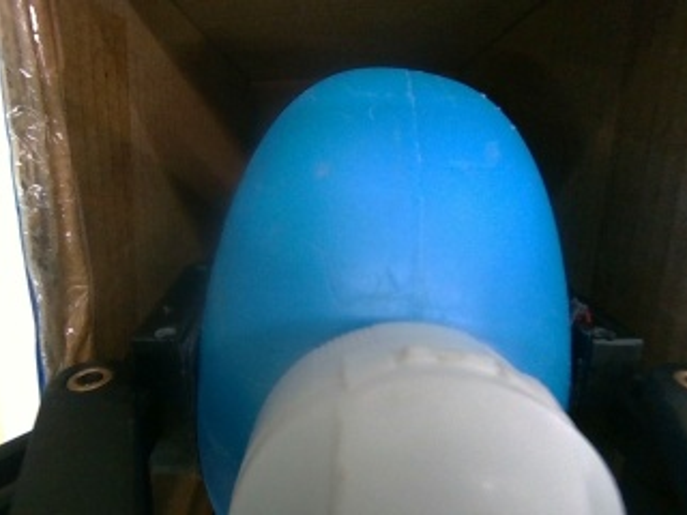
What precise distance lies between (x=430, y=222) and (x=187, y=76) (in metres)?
0.085

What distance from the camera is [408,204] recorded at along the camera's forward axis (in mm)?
74

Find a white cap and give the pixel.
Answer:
(430, 428)

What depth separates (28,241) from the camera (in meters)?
0.065

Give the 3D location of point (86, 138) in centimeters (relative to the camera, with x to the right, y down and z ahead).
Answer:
(-4.1, -1.9, 7.2)

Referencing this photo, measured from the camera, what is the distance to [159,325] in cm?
7.7

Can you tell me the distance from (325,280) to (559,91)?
8.6cm

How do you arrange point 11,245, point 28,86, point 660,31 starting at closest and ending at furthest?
point 28,86 < point 660,31 < point 11,245

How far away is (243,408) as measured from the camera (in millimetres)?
73

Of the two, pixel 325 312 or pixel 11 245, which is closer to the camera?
pixel 325 312

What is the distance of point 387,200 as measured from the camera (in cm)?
7.3

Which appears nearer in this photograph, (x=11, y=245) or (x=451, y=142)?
(x=451, y=142)

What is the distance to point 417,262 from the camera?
7.2 centimetres

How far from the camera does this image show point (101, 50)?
0.076 meters

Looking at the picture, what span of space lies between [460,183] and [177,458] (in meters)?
0.067

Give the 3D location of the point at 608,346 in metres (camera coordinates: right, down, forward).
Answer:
(0.044, 0.015, 0.079)

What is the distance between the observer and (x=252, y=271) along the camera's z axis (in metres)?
0.076

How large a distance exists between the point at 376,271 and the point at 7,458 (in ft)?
0.204

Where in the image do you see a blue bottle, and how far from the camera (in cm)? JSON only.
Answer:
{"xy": [387, 234], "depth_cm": 7.2}
